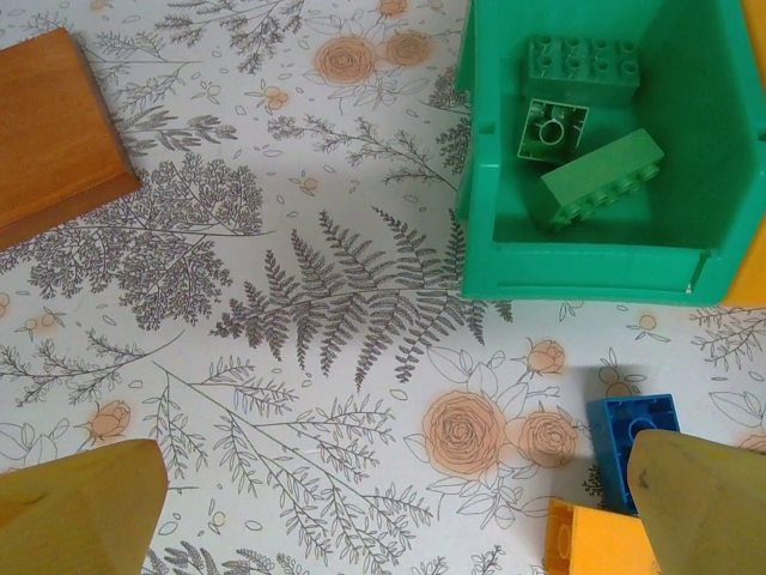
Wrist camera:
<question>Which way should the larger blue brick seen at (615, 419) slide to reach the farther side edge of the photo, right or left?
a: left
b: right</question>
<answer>a: left</answer>
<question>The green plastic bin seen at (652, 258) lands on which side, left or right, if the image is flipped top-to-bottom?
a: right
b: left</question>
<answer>a: right</answer>
